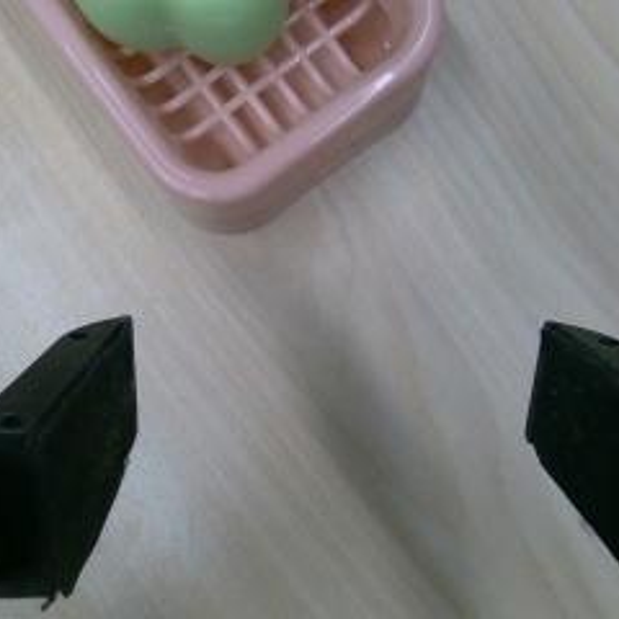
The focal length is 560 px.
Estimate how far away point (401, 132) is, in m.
0.165
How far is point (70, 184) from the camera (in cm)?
16.8
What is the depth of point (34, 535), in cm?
6.6
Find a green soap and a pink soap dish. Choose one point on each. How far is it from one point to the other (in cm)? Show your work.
Green soap: pixel (228, 32), depth ≈ 12.3 cm
Pink soap dish: pixel (238, 132), depth ≈ 15.1 cm
Gap in the image plane ≈ 1.4 cm
Depth gap = 15.1 − 12.3 = 2.8 cm
Distance = √(gap in the image plane² + depth gap²) = √(1.4² + 2.8²) = 3.1 cm
